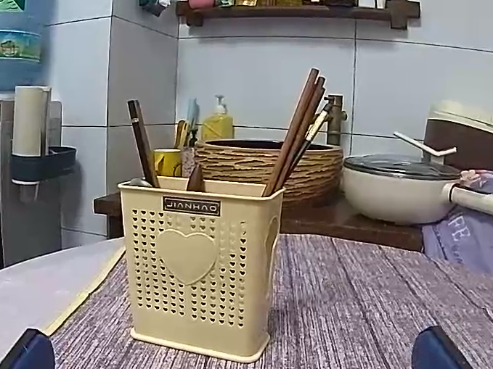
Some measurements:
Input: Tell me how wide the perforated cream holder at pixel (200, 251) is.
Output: 13.6 cm
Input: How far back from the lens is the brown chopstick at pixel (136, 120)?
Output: 44.1 cm
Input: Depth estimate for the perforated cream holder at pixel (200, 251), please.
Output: 38.3 cm
